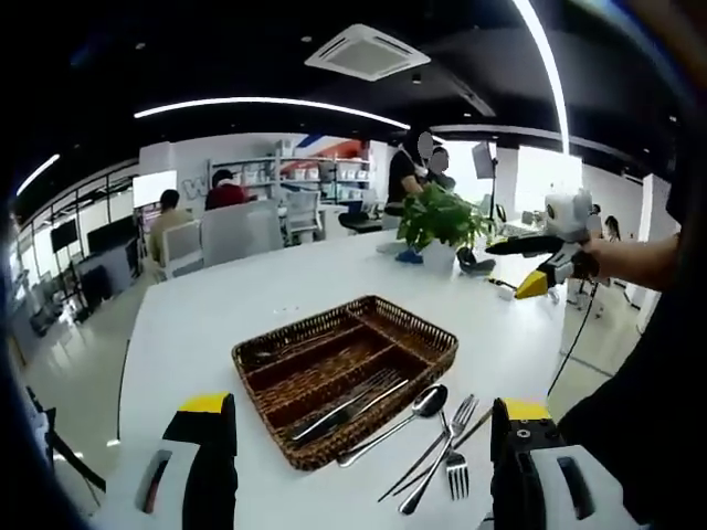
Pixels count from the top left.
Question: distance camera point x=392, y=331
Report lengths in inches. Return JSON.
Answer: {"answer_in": 19.8}

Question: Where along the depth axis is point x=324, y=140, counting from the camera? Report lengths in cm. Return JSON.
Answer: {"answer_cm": 441.9}

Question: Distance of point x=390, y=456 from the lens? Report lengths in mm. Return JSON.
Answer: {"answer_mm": 245}

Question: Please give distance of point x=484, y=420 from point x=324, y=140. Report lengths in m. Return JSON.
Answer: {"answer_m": 5.497}

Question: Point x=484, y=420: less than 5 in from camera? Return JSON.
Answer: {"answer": false}

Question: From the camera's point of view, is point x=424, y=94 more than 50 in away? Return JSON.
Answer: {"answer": true}

